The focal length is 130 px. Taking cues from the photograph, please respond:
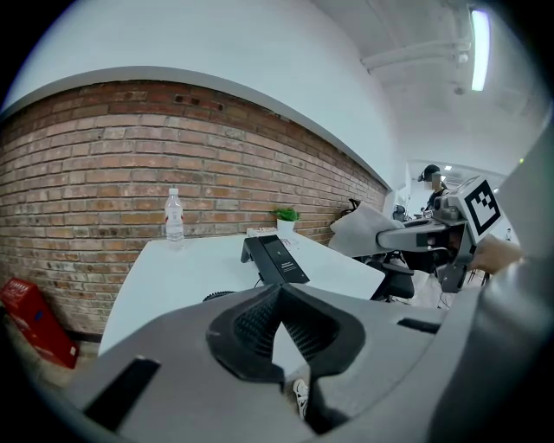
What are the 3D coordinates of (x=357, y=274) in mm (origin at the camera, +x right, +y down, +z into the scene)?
(290, 199, 422)

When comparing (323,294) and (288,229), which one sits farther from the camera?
(288,229)

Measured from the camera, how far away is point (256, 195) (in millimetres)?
693

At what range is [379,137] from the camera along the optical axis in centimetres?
119.1

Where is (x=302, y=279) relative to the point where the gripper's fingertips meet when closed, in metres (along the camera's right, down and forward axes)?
(0.056, 0.104, 0.219)

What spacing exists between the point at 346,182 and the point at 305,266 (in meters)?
1.073

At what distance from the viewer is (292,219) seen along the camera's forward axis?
0.722 metres

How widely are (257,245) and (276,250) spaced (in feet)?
0.195

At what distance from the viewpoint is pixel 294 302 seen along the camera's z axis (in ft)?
0.281

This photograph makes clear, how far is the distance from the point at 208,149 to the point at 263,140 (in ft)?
0.957

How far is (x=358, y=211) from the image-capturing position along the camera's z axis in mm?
202

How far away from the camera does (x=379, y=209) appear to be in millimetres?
2110

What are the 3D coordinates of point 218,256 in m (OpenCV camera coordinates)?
(-0.219, 0.130, 0.446)

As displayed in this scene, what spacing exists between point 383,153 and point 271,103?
1.731 metres

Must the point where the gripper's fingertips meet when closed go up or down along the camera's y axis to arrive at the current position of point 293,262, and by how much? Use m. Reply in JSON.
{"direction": "down", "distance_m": 0.068}

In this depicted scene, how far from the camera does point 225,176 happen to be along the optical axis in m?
0.578

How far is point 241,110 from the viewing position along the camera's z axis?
0.525 meters

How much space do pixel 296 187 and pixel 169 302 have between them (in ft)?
2.706

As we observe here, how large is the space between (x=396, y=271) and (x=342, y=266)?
0.707 meters

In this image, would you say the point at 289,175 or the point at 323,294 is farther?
the point at 289,175

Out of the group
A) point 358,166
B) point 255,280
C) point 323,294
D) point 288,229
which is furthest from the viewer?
point 358,166

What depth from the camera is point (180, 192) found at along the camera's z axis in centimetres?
48.2

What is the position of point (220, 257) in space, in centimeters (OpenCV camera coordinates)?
(-20.9, 13.2, 44.1)

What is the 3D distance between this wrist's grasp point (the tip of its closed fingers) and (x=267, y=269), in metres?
0.228

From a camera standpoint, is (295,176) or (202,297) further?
(295,176)

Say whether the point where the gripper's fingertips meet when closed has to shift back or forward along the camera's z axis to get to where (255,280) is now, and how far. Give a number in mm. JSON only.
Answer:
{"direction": "forward", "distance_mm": 240}

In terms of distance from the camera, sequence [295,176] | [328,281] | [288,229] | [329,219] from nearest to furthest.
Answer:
[328,281], [288,229], [295,176], [329,219]
